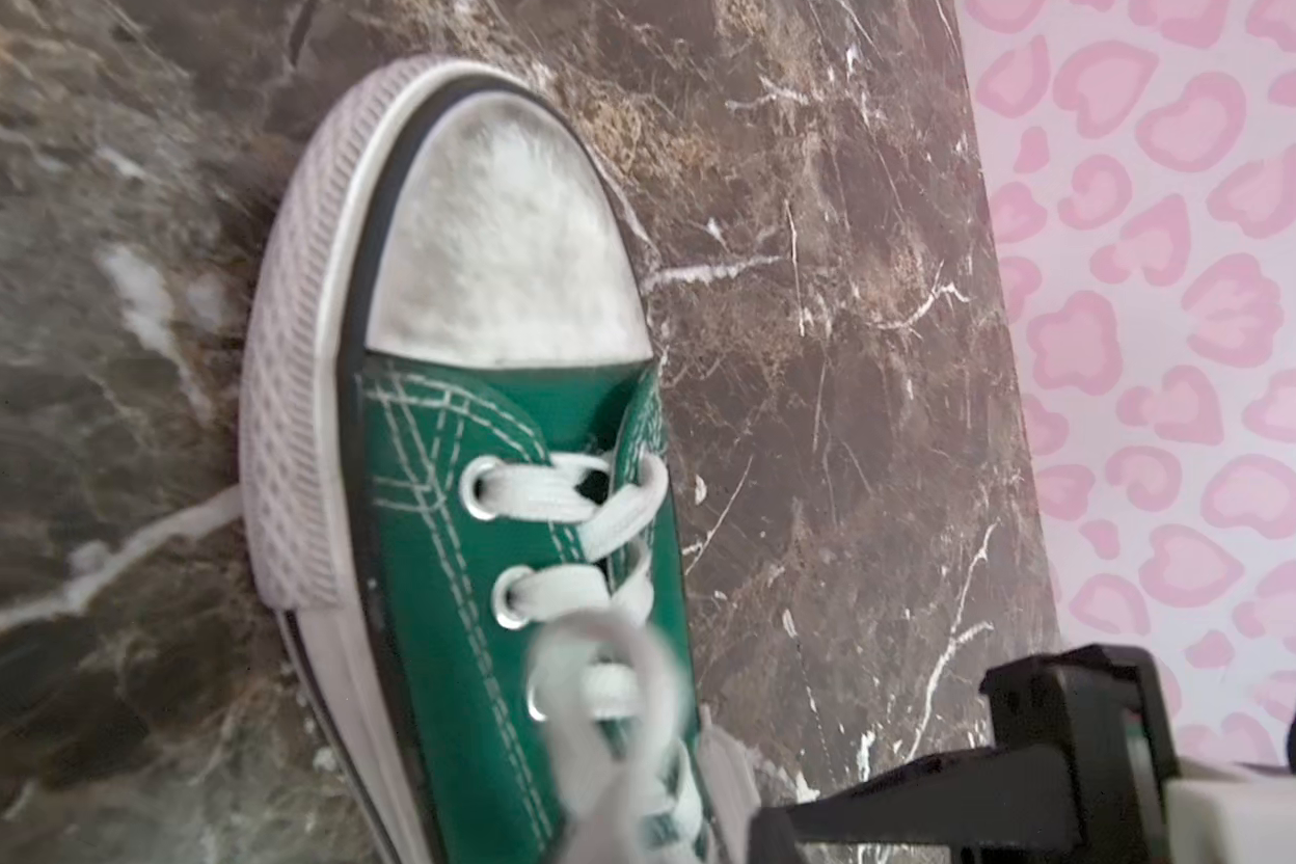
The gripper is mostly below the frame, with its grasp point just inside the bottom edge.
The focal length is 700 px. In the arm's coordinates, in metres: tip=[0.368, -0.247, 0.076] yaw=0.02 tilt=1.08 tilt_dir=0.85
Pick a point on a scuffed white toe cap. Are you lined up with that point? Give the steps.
Scuffed white toe cap: at (504, 278)
Where the gripper would land, going straight down: (507, 817)
Offset right in the picture ≈ -0.012 m
Offset up in the picture ≈ 0.081 m
Picture right, in the arm's axes = (cos(yaw), sin(yaw)) = (cos(0.02), sin(0.02)) = (1.000, 0.020)
Picture up, in the arm's axes = (-sin(yaw), cos(yaw)) = (-0.020, 1.000)
Move = offset right * picture right + offset up * picture up = -0.012 * (1.000, 0.020) + 0.081 * (-0.020, 1.000) = (-0.014, 0.081) m
New position = tip + move = (0.368, -0.247) + (-0.014, 0.081) = (0.354, -0.166) m
Distance to move = sqrt((-0.014)^2 + 0.081^2) = 0.082 m
Lined up (within 0.02 m)? 0.082 >= 0.02, so no
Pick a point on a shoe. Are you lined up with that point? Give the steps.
Shoe: at (449, 430)
Where the gripper would land, going straight down: (507, 817)
Offset right in the picture ≈ -0.018 m
Offset up in the picture ≈ 0.055 m
Picture right, in the arm's axes = (cos(yaw), sin(yaw)) = (cos(0.02), sin(0.02)) = (1.000, 0.020)
Picture up, in the arm's axes = (-sin(yaw), cos(yaw)) = (-0.020, 1.000)
Move = offset right * picture right + offset up * picture up = -0.018 * (1.000, 0.020) + 0.055 * (-0.020, 1.000) = (-0.019, 0.055) m
New position = tip + move = (0.368, -0.247) + (-0.019, 0.055) = (0.349, -0.192) m
Distance to move = sqrt((-0.019)^2 + 0.055^2) = 0.058 m
Lined up (within 0.02 m)? 0.058 >= 0.02, so no
